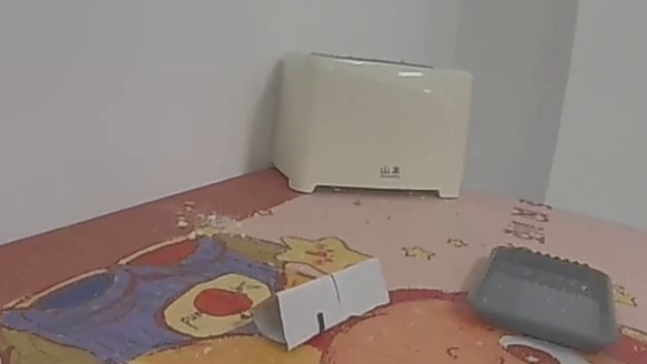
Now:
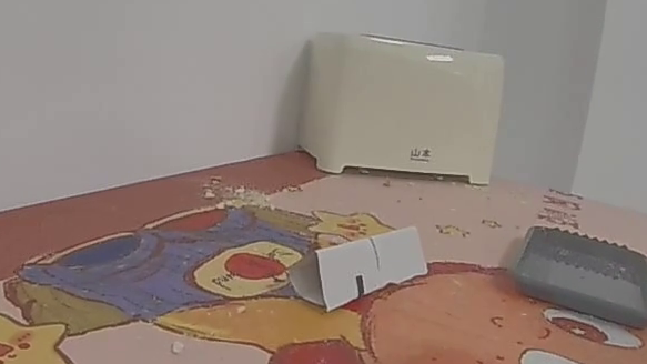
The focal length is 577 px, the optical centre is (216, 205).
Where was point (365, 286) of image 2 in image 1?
[326, 322]
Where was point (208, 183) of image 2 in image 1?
[181, 210]
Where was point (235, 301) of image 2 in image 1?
[202, 340]
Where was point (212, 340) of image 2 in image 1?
out of view
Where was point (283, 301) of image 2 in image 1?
[247, 339]
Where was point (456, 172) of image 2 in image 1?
[426, 187]
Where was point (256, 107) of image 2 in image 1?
[230, 126]
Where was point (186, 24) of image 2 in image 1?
[156, 56]
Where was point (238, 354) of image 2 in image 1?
out of view
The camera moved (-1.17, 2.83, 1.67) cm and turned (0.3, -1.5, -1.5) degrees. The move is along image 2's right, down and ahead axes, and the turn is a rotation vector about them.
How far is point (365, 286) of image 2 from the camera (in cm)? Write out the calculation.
Match in image 1: (326, 322)
Lens distortion: small
With the camera's turn undone = (326, 322) rotated by (-0.3, 1.5, 1.5) degrees = (339, 329)
Parallax in y = 329 − 286 = 43 px
Pixels from centre = 329 − 205 = 124 px
Depth = (focal length × move down − pixels from centre × move ahead) / parallax = (577 × 2.83 − 124 × 1.67) / 43 = (1632.91 − 207.08) / 43 = 1425.83 / 43 = 33.2 cm
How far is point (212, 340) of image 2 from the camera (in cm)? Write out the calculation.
Match in image 1: out of view, so can't triangulate
Depth by eye ≈ 27.3 cm
